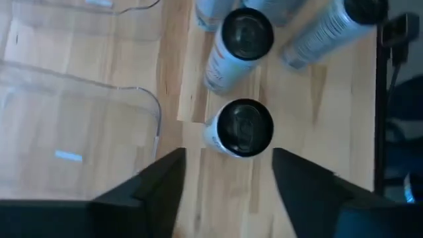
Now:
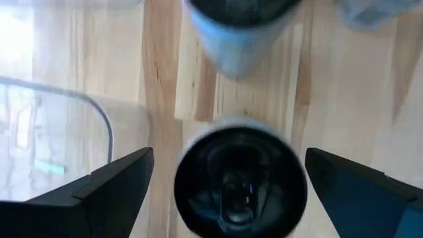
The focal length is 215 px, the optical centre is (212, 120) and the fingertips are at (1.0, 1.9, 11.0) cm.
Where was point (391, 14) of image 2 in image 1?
[307, 64]
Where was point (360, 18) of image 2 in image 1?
[292, 65]
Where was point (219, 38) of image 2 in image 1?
[233, 63]
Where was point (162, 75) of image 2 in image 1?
[170, 90]
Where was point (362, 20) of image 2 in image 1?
[293, 67]
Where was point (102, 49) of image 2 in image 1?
[125, 68]
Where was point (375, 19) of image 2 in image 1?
[300, 66]
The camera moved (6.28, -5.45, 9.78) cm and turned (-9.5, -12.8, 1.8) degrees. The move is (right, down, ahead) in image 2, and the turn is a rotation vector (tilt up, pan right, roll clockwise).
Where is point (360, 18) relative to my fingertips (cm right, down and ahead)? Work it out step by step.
Same point in image 1: (292, 65)
Lens distortion: small
Without the rotation = (292, 65) rotated by (9.5, 12.8, -1.8) degrees = (358, 11)
Shift in y = 11 - 18 = -7 px, too small to triangulate
Depth ≈ 20.6 cm
Right of the camera ≈ 14.4 cm
Down from the camera ≈ -10.0 cm
Offset = (right, down, depth) - fingertips = (14.4, -10.0, 20.6) - (1.0, 1.9, 11.0) = (13.4, -11.9, 9.6) cm
Between the fingers? no
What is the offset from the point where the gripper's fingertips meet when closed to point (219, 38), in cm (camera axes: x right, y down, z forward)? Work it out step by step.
Same point in image 1: (233, 63)
Lens distortion: small
Without the rotation = (233, 63) rotated by (9.5, 12.8, -1.8) degrees = (284, 17)
Shift in x = 284 - 219 = 65 px
Pixels from centre = 284 - 212 = 72 px
Depth = (focal length × move right - pixels from centre × move ahead) / shift = (215 × 6.28 - 72 × 9.78) / 65 = (1350.2 - 704.16) / 65 = 646.04 / 65 = 9.9 cm
Right of the camera = (x - centre x) × depth / focal length = (219 - 212) × 9.9 / 215 = 0.3 cm
Down from the camera = (y - centre y) × depth / focal length = (38 - 120) × 9.9 / 215 = -3.8 cm
Offset = (right, down, depth) - fingertips = (0.3, -3.8, 9.9) - (1.0, 1.9, 11.0) = (-0.7, -5.7, -1.1) cm
Between the fingers? no
